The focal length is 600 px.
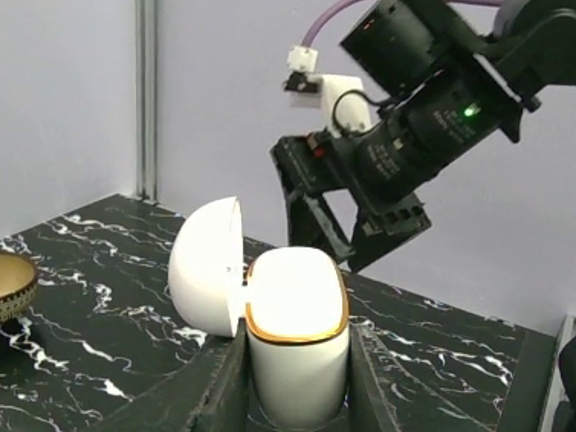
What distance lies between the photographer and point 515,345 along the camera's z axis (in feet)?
2.419

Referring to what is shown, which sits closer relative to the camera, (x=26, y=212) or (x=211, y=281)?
(x=211, y=281)

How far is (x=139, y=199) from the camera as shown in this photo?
3.402 ft

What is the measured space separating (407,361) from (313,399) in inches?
23.36

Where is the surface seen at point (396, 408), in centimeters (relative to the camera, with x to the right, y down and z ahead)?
(1.7, 2.9, 8.9)

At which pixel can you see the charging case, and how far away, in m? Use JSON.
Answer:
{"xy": [298, 332], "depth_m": 0.120}

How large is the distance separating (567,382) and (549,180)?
0.346m

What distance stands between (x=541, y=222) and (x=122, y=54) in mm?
686

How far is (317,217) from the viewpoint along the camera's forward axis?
44.2 centimetres

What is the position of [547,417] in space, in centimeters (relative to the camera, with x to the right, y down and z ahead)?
(27.8, 21.5, 61.2)

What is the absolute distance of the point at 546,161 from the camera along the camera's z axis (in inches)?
30.37

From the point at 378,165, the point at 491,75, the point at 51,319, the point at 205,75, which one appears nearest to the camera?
the point at 491,75

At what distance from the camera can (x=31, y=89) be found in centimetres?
83.8

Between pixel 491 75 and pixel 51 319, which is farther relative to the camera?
pixel 51 319

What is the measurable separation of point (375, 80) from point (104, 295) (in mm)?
485

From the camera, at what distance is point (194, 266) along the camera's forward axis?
5.05 inches

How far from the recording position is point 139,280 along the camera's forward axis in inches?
31.14

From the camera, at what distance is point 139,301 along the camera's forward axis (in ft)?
2.444
